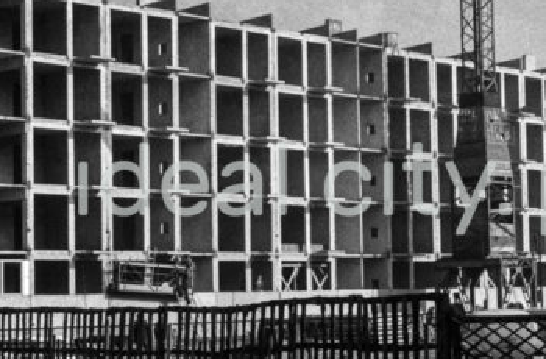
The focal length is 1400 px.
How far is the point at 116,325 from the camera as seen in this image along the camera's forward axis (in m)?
29.4

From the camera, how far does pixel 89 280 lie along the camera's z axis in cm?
7809

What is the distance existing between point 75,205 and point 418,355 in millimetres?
53186

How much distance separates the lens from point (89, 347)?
96.7 feet

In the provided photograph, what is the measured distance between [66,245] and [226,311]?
50.5 meters

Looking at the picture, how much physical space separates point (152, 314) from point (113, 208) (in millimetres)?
49555

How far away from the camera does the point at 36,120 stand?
74255 mm

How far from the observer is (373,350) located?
2489cm

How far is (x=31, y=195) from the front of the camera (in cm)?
7329

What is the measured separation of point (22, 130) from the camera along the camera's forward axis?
73.7 meters

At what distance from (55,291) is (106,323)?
48380 millimetres

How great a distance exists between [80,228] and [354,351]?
53430 mm

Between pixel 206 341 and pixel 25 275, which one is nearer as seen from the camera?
pixel 206 341

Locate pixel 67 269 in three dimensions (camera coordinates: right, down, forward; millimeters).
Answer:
(-11021, 4829, 75946)

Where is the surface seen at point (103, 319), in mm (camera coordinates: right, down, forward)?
(-3522, 2911, 29372)

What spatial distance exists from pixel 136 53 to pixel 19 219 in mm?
12222

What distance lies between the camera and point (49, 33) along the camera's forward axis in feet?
254

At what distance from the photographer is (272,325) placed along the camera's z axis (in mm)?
26049

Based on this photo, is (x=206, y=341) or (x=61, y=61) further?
(x=61, y=61)

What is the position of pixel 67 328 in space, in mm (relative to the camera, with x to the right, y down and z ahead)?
(-4370, 3179, 30102)

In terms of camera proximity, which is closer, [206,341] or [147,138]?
[206,341]
